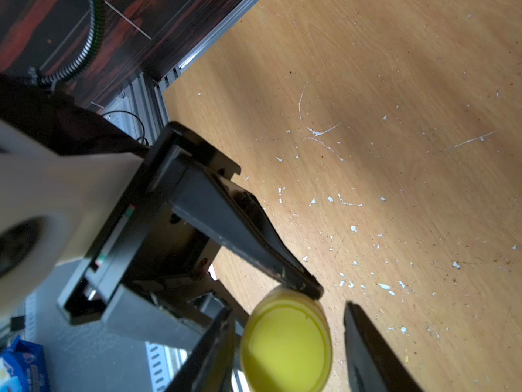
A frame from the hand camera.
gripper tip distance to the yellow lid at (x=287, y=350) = 0.010 meters.
